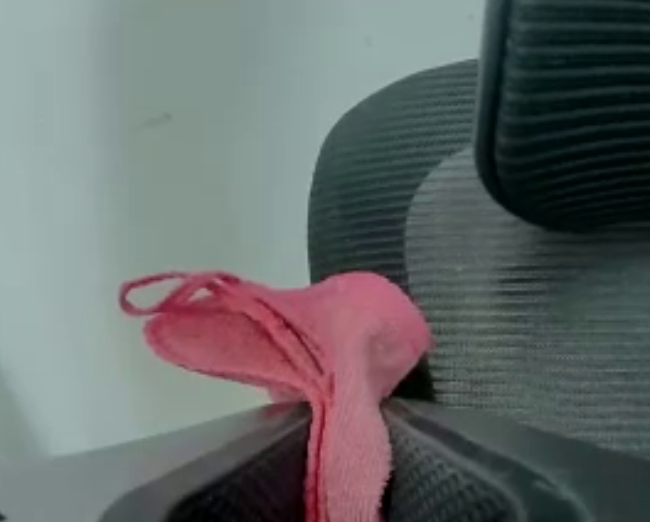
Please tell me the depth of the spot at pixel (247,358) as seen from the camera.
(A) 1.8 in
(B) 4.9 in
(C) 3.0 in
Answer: (B)
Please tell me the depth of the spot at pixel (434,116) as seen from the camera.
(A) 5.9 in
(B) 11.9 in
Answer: (A)
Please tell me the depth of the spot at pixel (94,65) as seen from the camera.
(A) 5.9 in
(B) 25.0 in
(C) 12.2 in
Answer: (C)
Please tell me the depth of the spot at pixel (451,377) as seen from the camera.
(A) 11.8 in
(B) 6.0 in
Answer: (B)
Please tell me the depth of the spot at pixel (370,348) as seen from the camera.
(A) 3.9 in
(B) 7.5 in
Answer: (A)
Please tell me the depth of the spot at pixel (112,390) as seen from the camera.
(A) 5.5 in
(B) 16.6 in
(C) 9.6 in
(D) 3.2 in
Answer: (B)
